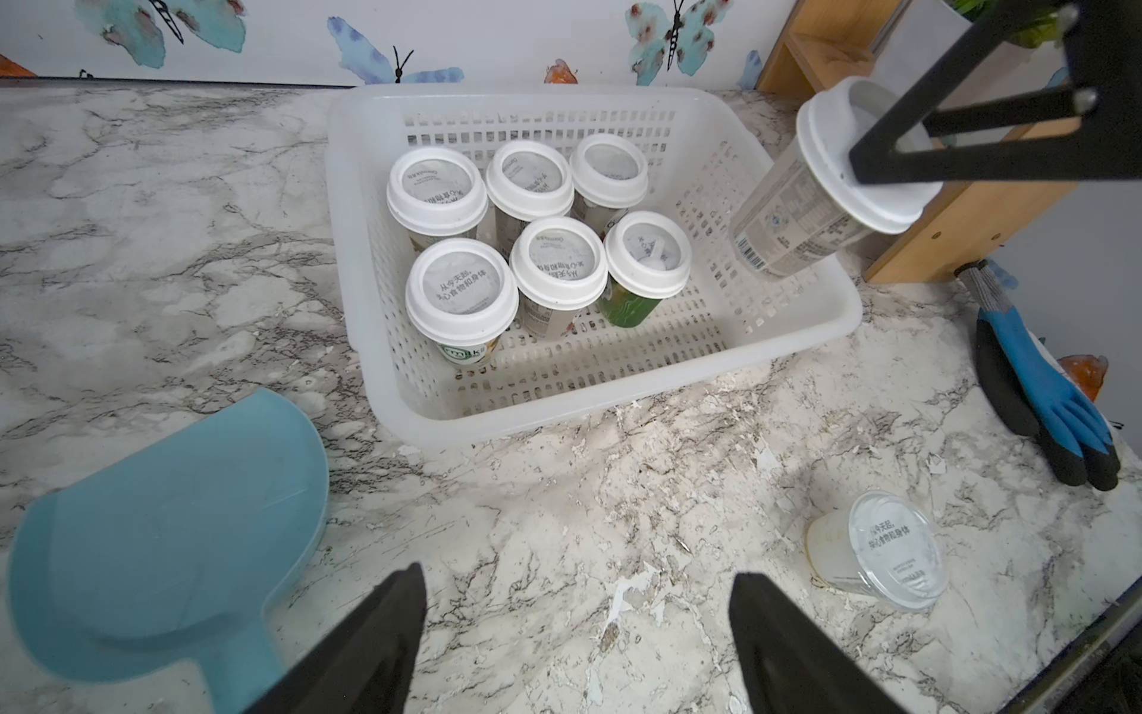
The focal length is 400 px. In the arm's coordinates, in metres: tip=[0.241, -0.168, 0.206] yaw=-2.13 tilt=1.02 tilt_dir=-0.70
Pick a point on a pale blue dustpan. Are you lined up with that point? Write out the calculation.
Pale blue dustpan: pixel (156, 556)
Going straight down, the gripper lands at: (510, 606)
Offset right in the image ≈ -0.205 m
Offset up in the image ≈ 0.023 m
Image right, in the arm's axes = (cos(yaw), sin(yaw)) = (cos(-2.13), sin(-2.13)) = (-0.531, -0.848)
Image up, in the arm's axes = (-sin(yaw), cos(yaw)) = (0.848, -0.531)
Move = offset right * image right + offset up * image up = -0.205 * (-0.531, -0.848) + 0.023 * (0.848, -0.531) = (0.128, 0.162) m
Goal = tip + move = (0.241, -0.168) + (0.128, 0.162) = (0.369, -0.006) m
Length of the move = sqrt(0.128^2 + 0.162^2) = 0.206 m
Lined up (within 0.02 m)? 0.206 >= 0.02, so no
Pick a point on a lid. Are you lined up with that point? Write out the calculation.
Lid: pixel (461, 296)
Going straight down, the gripper lands at: (510, 606)
Offset right in the image ≈ -0.051 m
Offset up in the image ≈ 0.157 m
Image right, in the arm's axes = (cos(yaw), sin(yaw)) = (cos(-2.13), sin(-2.13)) = (-0.531, -0.848)
Image up, in the arm's axes = (-sin(yaw), cos(yaw)) = (0.848, -0.531)
Move = offset right * image right + offset up * image up = -0.051 * (-0.531, -0.848) + 0.157 * (0.848, -0.531) = (0.160, -0.040) m
Goal = tip + move = (0.241, -0.168) + (0.160, -0.040) = (0.401, -0.208) m
Length of the move = sqrt(0.160^2 + (-0.040)^2) = 0.165 m
Lined up (within 0.02 m)? 0.165 >= 0.02, so no
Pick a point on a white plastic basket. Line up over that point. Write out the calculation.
White plastic basket: pixel (731, 323)
Going straight down, the gripper lands at: (510, 606)
Offset right in the image ≈ 0.185 m
Offset up in the image ≈ 0.215 m
Image right, in the arm's axes = (cos(yaw), sin(yaw)) = (cos(-2.13), sin(-2.13)) = (-0.531, -0.848)
Image up, in the arm's axes = (-sin(yaw), cos(yaw)) = (0.848, -0.531)
Move = offset right * image right + offset up * image up = 0.185 * (-0.531, -0.848) + 0.215 * (0.848, -0.531) = (0.084, -0.271) m
Goal = tip + move = (0.241, -0.168) + (0.084, -0.271) = (0.325, -0.439) m
Length of the move = sqrt(0.084^2 + (-0.271)^2) = 0.284 m
Lined up already (within 0.02 m)? 0.284 >= 0.02, so no
